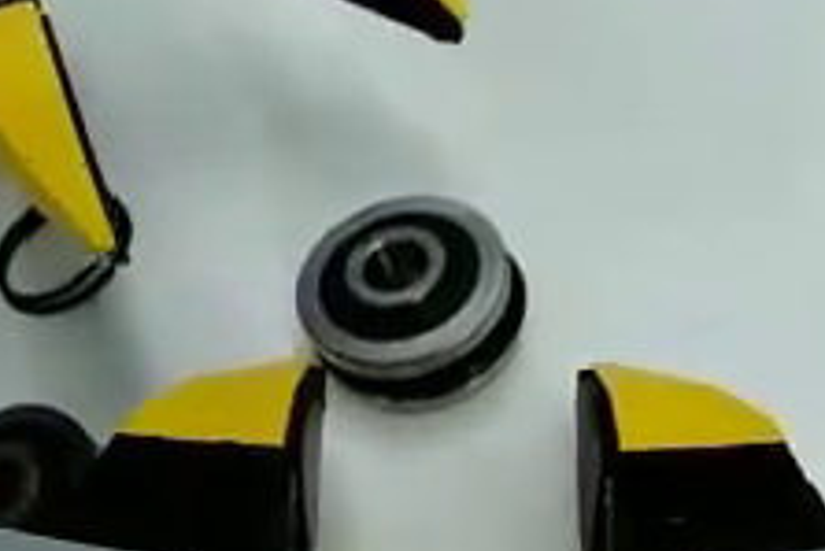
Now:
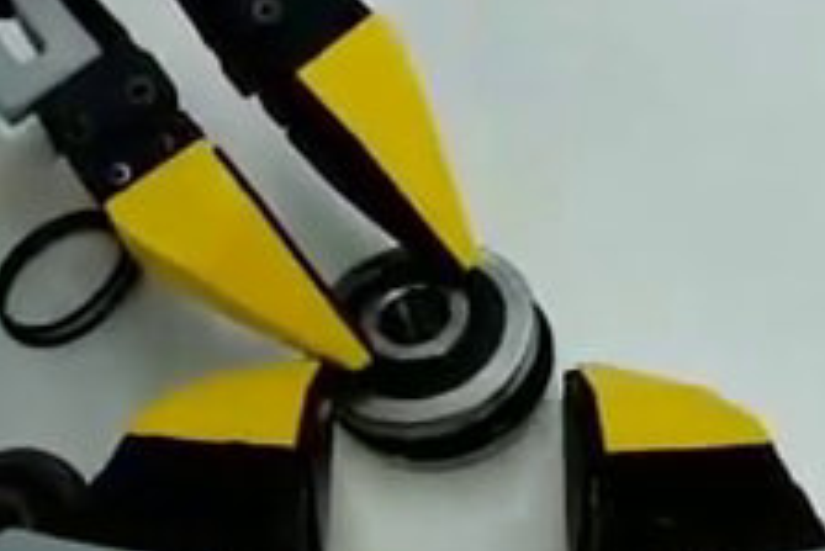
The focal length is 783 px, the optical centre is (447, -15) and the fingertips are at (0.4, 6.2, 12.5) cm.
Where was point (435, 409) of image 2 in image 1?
[413, 349]
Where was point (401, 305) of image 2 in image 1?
[382, 255]
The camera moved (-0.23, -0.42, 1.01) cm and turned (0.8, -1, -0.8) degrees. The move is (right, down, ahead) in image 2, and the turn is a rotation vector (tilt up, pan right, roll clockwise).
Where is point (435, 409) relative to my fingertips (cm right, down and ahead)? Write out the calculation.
Match in image 1: (413, 349)
Lens distortion: too large to triangulate
Estimated depth: about 11.3 cm
Right of the camera: about -0.2 cm
Down from the camera: about 6.8 cm
Offset = (right, down, depth) - fingertips = (-0.2, 6.8, 11.3) - (0.4, 6.2, 12.5) = (-0.6, 0.6, -1.2) cm
Would the fingertips close on that exact spot? yes
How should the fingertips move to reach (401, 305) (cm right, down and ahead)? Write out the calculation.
Match in image 1: (382, 255)
Lens distortion: too large to triangulate
Estimated depth: about 13.1 cm
Right of the camera: about -0.8 cm
Down from the camera: about 5.7 cm
Offset = (right, down, depth) - fingertips = (-0.8, 5.7, 13.1) - (0.4, 6.2, 12.5) = (-1.2, -0.5, 0.6) cm
Would the fingertips close on that exact spot? maybe
